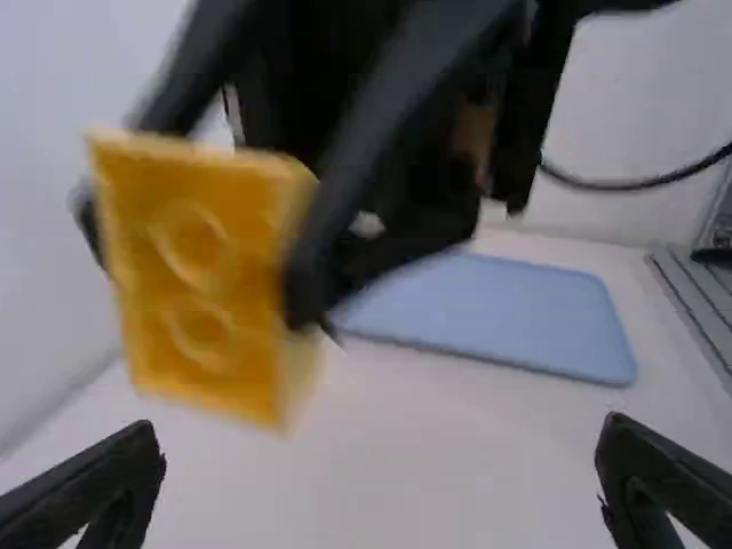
Please verify whether the lens is less than 0.2 m from the point at (x=378, y=478). Reply YES or NO.
Answer: NO
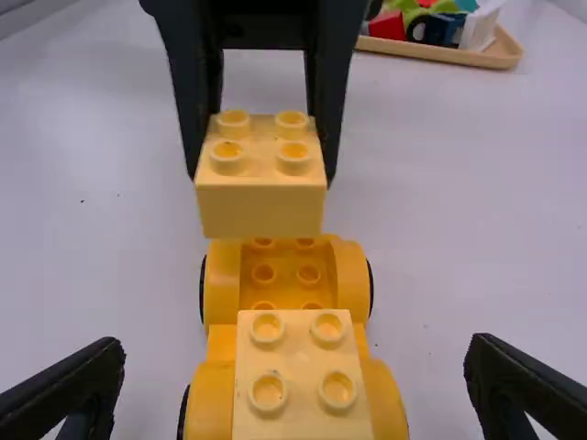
Please verify whether the lens is less than 0.06 m from the point at (x=316, y=300). Reply YES or NO.
Answer: NO
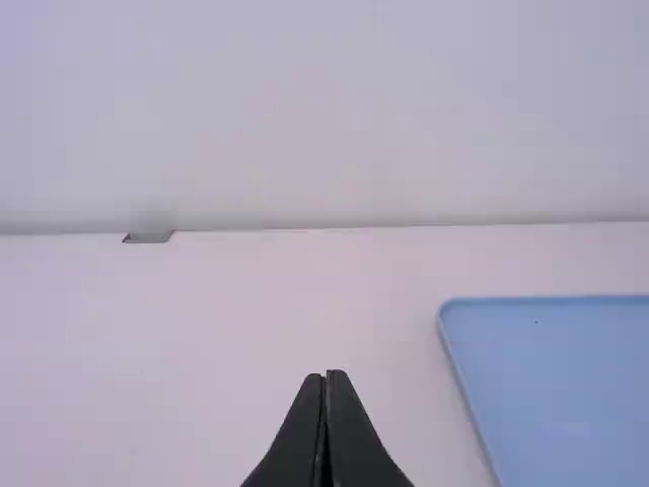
Please verify whether the lens is less than 0.23 m from the point at (x=195, y=236). Reply YES or NO.
Answer: NO
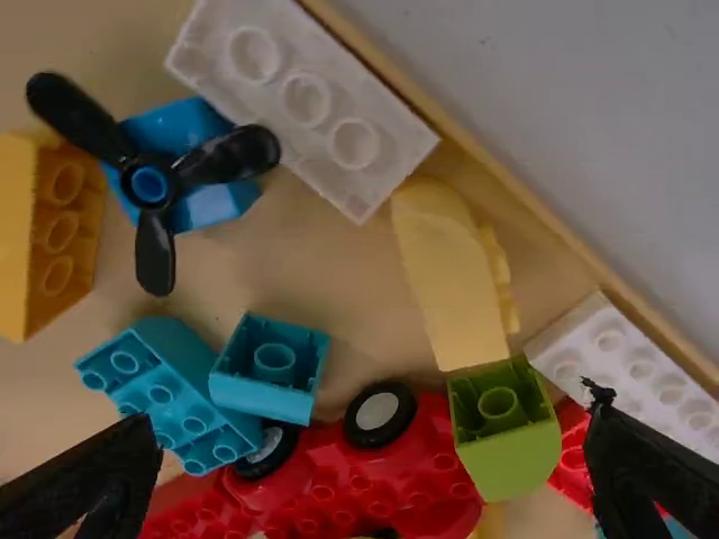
Please verify whether the lens is less than 0.24 m from the point at (x=397, y=490). Reply YES or NO.
Answer: YES
